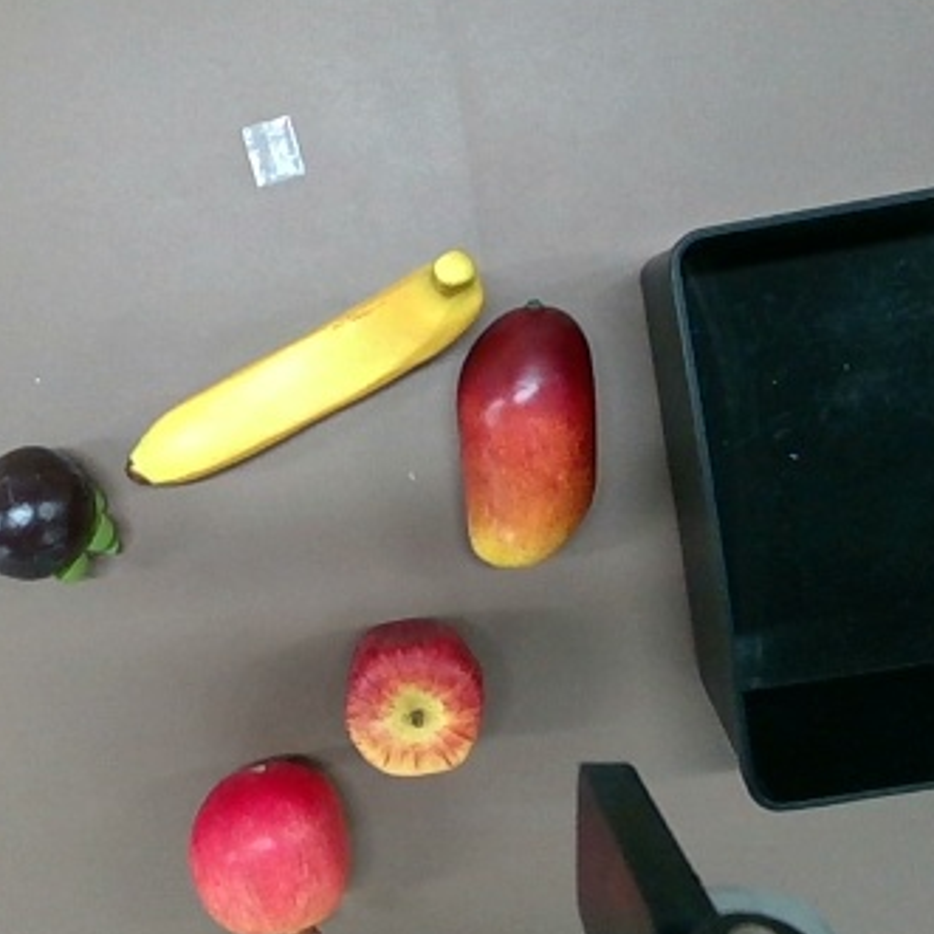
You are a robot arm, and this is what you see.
Specify the displacement of the fingertips to the yellow banana-like fruit @ (399, 325), resolved along the gripper's left-right, up-down and forward-back axes. In cm, please. Just the number. Positive means right and up and forward.

+4.0, +5.7, +33.0

How far is the dark purple round fruit @ (29, 523) from where the fingertips are in cm? Just the number.

35.8

Measure the gap from the fingertips to the streaked apple @ (413, 675). In cm, please. Just the number.

33.4

